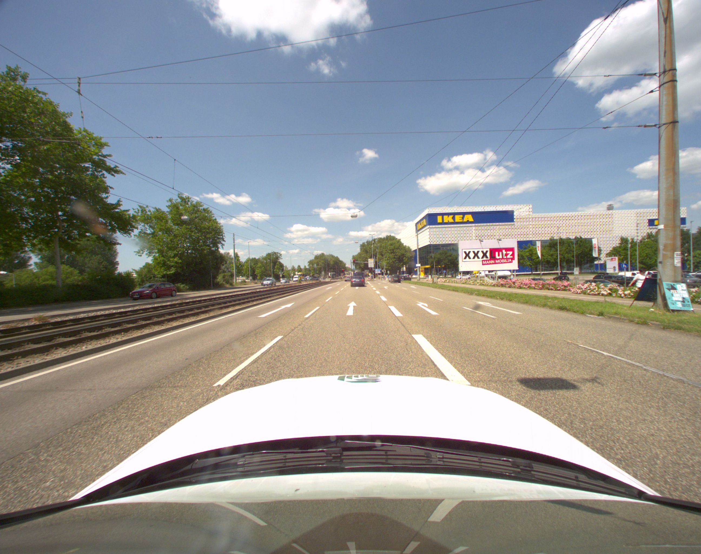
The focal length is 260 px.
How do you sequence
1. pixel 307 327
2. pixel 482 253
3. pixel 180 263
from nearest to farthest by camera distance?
pixel 307 327
pixel 482 253
pixel 180 263

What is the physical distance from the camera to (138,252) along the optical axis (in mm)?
39376

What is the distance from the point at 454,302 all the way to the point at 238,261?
62989 millimetres

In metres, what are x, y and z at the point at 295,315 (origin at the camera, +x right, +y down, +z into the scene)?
(-2.32, 1.52, 10.20)

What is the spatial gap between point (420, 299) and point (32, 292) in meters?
29.5

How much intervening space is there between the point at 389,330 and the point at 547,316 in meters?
5.95

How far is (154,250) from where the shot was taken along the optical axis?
35.2m

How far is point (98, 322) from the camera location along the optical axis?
1006cm

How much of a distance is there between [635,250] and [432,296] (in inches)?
3671

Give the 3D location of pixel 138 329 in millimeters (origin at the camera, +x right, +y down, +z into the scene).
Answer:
(-6736, 1671, 8152)

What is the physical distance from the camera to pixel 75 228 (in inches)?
869

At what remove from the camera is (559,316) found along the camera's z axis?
8.99 metres

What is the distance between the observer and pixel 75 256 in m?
26.8

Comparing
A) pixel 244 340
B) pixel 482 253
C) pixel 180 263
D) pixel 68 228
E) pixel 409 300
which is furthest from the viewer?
pixel 180 263

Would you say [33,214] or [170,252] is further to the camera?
[170,252]

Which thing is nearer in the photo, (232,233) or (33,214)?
(33,214)

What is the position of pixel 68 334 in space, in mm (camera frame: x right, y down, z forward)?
(-8333, 1682, 7616)

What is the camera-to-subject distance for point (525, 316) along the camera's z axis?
903 cm

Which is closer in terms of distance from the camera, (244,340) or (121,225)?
(244,340)

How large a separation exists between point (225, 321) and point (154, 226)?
44.8m

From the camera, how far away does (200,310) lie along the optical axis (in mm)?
11563

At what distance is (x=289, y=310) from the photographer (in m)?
11.7

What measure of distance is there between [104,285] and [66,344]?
1123 inches
